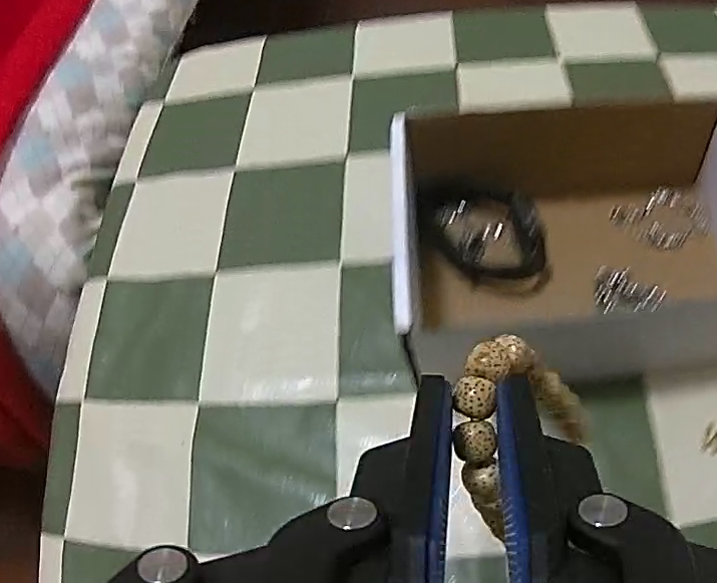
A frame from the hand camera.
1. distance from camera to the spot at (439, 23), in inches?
About 17.2 in.
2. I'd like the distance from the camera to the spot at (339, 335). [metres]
About 0.315 m.
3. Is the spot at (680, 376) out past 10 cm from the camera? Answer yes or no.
Yes.
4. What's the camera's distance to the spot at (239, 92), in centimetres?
About 43.2 cm.
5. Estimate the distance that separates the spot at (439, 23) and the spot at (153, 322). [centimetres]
About 30.0 cm.
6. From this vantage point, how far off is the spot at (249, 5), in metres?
About 1.270 m.
